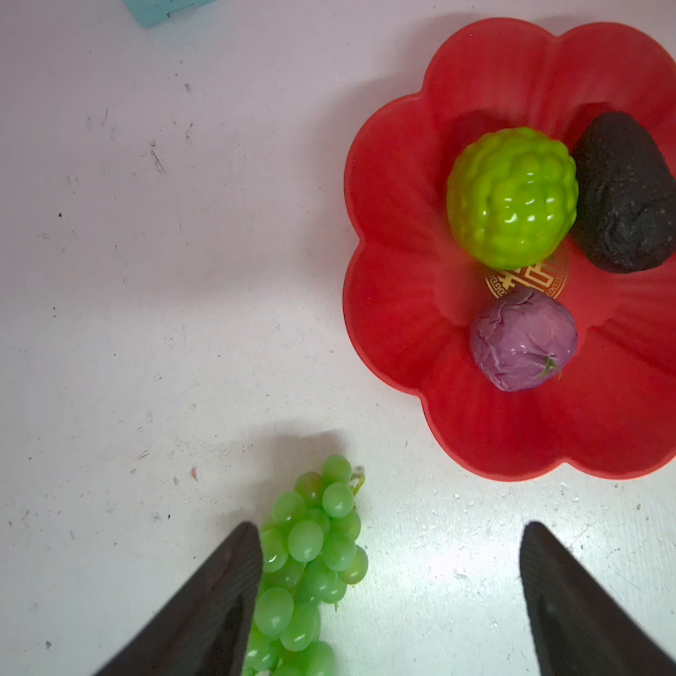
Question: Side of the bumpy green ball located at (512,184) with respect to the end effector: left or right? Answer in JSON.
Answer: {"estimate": "right"}

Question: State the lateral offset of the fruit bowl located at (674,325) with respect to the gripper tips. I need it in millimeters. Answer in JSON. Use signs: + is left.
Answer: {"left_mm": -189}

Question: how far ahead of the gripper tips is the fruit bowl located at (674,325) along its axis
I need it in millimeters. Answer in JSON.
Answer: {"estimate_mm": 162}

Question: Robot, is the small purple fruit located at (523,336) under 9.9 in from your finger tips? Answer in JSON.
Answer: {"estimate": true}

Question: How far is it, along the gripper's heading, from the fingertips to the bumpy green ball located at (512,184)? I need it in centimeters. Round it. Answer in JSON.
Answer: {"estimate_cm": 15}

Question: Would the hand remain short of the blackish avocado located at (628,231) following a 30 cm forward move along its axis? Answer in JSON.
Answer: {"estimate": false}

